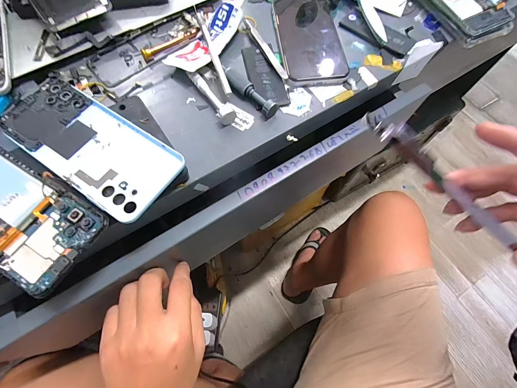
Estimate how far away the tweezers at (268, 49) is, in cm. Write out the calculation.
Edge pixels: (244, 17), (286, 80)
Actual span across the line of sight ≈ 9.1 cm
Apparent span = √((286 − 244)² + (80 − 17)²) = 76 px
Focal length ≈ 270 px
Distance from the camera = focal length × actual span ÷ apparent span = 270 × 9.1 ÷ 76 = 32.3 cm
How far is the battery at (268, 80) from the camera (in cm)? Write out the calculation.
Edge pixels: (243, 48), (284, 106)
Actual span across the line of sight ≈ 8.3 cm
Apparent span = √((284 − 243)² + (106 − 48)²) = 71 px
Distance from the camera = focal length × actual span ÷ apparent span = 270 × 8.3 ÷ 71 = 31.6 cm
